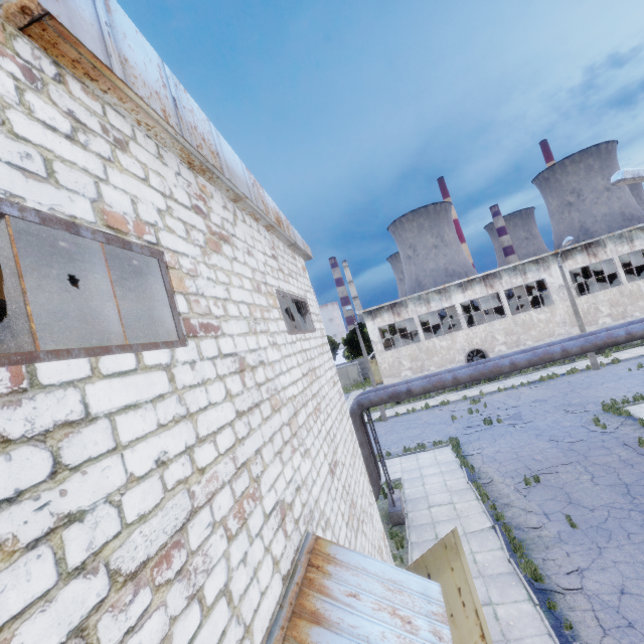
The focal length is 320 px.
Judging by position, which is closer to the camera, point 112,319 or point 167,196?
point 167,196

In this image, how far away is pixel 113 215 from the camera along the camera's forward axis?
2.86m

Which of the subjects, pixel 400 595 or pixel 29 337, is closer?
pixel 400 595

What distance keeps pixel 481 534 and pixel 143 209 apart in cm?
1396

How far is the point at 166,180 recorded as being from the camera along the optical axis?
3.92 m

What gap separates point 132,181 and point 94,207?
0.77 m

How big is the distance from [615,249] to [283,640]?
38.1 meters

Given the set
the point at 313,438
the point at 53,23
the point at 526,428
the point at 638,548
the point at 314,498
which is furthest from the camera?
the point at 526,428

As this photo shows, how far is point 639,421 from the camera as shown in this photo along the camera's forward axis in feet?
50.4

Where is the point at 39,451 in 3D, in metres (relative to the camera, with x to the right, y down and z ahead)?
(-1.55, 0.71, 1.77)

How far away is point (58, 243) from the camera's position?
6348 mm

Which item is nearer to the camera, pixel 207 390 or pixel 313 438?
pixel 207 390

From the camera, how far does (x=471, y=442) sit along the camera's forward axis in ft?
62.1

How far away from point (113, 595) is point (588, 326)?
37.2 m

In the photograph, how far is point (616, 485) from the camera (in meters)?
11.8

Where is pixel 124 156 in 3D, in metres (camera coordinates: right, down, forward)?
(-2.01, -1.68, 3.27)

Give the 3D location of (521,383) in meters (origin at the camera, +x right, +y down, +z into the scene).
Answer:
(16.34, 5.06, 26.34)

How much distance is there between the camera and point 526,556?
9469 mm

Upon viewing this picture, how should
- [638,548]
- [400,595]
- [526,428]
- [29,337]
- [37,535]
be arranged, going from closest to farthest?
[37,535], [400,595], [638,548], [29,337], [526,428]

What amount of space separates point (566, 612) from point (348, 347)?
48.0m

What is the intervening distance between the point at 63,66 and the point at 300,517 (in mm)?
5779

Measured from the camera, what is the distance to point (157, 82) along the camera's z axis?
3799 mm

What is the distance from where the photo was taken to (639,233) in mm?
28406
